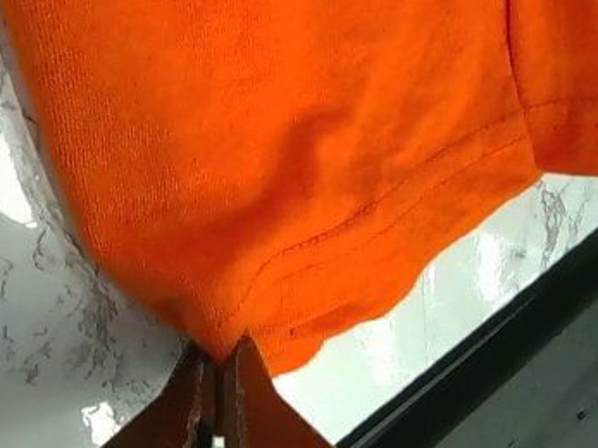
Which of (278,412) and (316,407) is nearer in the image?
(278,412)

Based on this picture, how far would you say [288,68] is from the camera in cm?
13.9

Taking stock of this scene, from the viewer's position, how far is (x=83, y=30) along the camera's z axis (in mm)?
107

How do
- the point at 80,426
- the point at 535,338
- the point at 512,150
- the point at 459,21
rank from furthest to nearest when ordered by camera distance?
the point at 535,338 → the point at 512,150 → the point at 459,21 → the point at 80,426

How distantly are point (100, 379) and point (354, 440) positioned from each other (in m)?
0.102

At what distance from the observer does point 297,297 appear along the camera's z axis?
152 millimetres

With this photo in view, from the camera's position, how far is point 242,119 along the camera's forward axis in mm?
133

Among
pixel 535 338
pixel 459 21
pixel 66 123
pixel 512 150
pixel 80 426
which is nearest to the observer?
pixel 66 123

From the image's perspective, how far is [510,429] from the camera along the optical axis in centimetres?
27.4

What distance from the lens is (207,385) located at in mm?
114

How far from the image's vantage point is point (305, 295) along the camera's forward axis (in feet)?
0.506

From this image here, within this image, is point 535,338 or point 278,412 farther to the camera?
point 535,338

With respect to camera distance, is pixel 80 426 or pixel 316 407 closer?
pixel 80 426

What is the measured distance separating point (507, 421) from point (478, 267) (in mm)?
82

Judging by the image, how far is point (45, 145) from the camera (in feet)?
0.365

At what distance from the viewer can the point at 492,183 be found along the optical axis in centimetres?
19.7

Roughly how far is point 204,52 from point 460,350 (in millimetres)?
156

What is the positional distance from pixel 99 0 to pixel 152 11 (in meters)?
0.010

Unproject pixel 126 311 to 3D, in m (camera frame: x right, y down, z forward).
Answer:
(-0.035, 0.018, 0.132)

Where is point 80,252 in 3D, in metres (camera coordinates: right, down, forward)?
(-0.040, 0.005, 0.121)

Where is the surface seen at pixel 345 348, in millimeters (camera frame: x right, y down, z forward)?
(12, 35, 187)

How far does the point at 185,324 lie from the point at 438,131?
3.31 inches

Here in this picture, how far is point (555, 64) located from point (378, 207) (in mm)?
73
